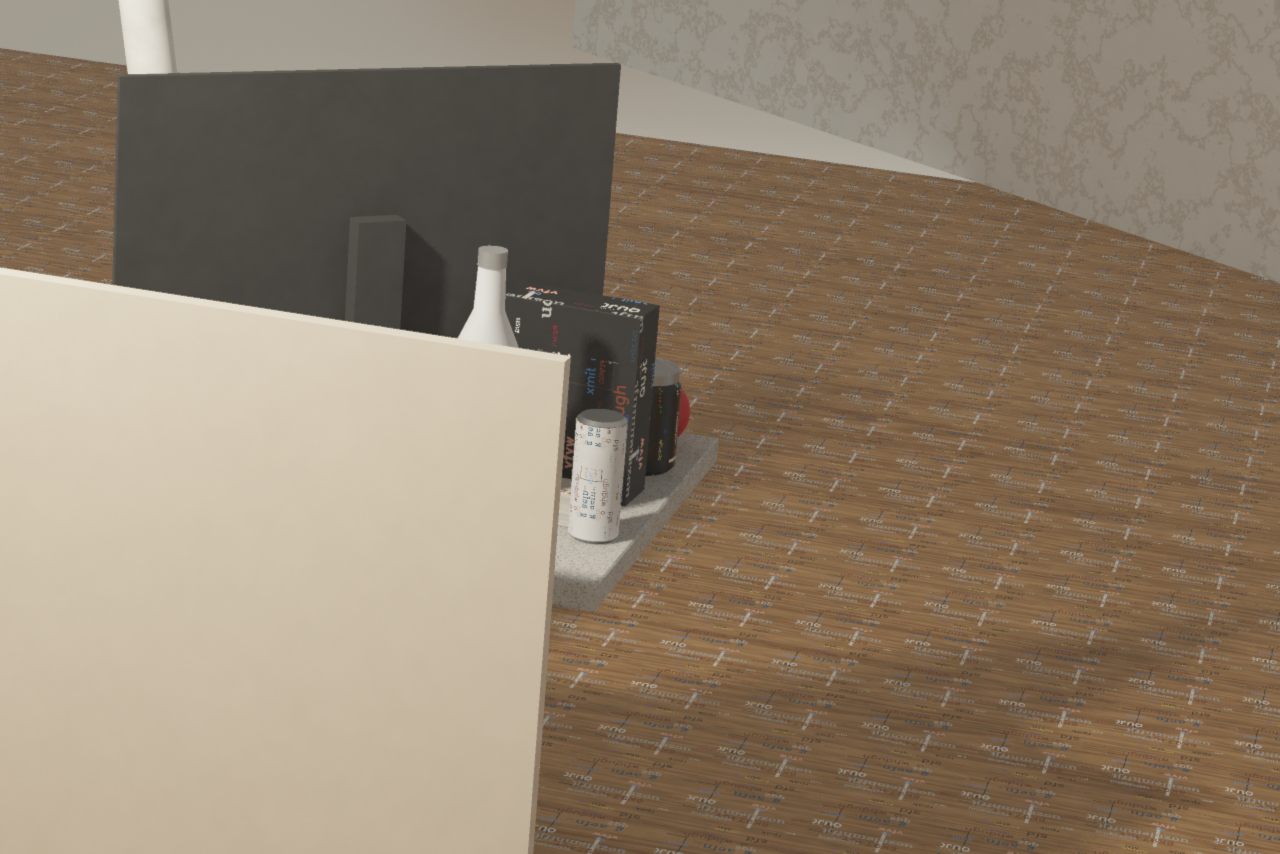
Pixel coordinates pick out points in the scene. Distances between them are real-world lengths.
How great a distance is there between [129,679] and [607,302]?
0.671 m

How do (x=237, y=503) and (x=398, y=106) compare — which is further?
(x=398, y=106)

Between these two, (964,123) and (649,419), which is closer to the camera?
(649,419)

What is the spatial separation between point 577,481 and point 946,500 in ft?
7.535

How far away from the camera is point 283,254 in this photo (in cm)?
320.5

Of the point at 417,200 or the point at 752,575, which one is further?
the point at 752,575

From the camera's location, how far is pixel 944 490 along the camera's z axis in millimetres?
5383

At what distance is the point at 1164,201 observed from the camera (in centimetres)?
723.6

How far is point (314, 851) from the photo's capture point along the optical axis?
2.934 meters

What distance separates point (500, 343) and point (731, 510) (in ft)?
7.071

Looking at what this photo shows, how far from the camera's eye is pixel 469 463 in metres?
2.773

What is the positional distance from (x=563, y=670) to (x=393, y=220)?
1.373 meters

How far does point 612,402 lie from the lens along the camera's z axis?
10.570 ft

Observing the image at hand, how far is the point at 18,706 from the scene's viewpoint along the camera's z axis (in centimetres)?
297.6

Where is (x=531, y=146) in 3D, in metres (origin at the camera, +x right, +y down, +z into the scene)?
(-0.119, -0.308, 3.302)

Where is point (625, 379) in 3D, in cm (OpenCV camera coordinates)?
(-1.5, -5.1, 320.9)

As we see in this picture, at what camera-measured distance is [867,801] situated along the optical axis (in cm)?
410.9

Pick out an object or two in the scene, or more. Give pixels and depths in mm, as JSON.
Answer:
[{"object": "can", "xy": [597, 476], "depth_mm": 3106}]
